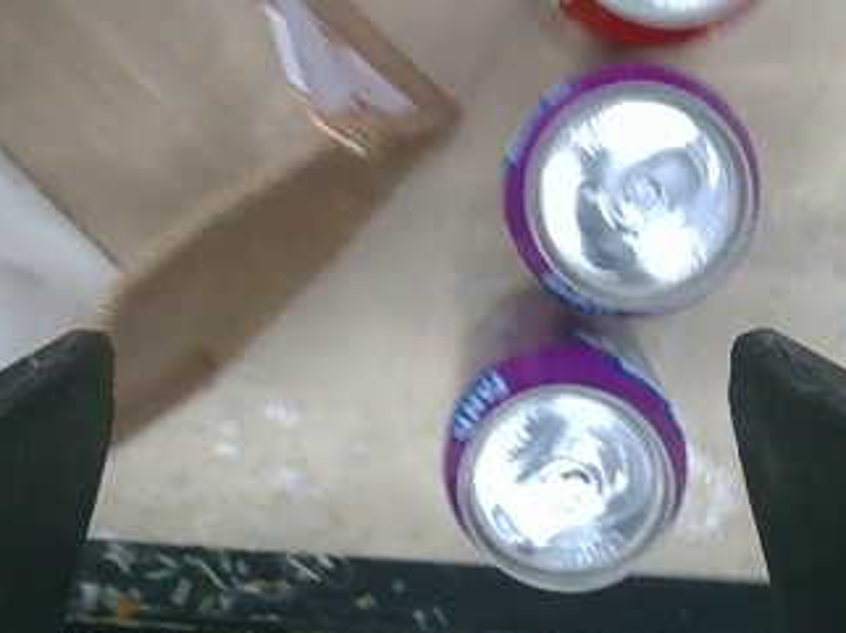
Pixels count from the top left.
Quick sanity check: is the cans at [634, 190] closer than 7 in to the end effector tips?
Yes
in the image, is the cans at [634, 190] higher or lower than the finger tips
Higher
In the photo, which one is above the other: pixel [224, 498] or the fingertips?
The fingertips
